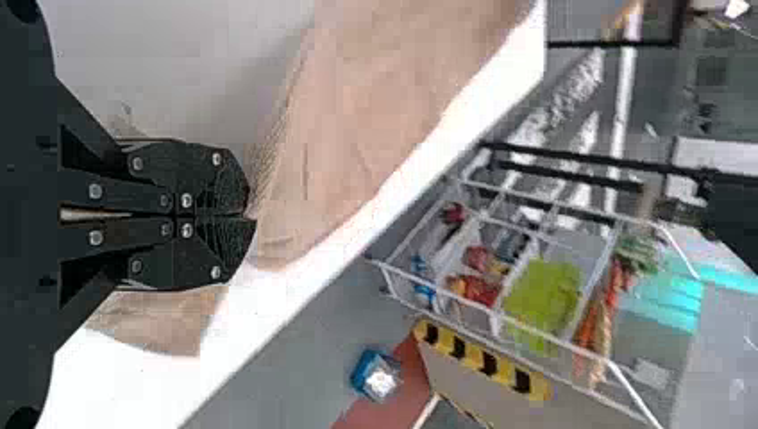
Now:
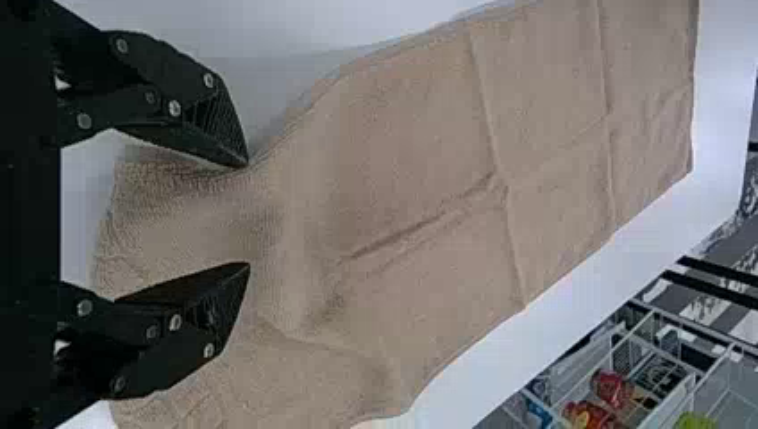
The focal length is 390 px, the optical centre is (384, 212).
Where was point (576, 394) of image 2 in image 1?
[453, 269]
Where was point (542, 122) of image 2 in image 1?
out of view
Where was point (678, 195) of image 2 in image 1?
[496, 55]
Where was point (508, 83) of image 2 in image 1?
out of view
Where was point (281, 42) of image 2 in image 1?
out of view
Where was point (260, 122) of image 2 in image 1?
out of view
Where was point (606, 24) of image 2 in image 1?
out of view
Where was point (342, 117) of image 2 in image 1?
out of view
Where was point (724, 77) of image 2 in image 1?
out of view
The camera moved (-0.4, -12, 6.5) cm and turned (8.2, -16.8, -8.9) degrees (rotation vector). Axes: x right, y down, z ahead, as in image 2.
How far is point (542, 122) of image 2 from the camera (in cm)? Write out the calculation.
In image 1: out of view, so can't triangulate
Depth: about 41.9 cm
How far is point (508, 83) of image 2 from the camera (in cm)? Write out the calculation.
In image 1: out of view, so can't triangulate
Depth: about 38.2 cm
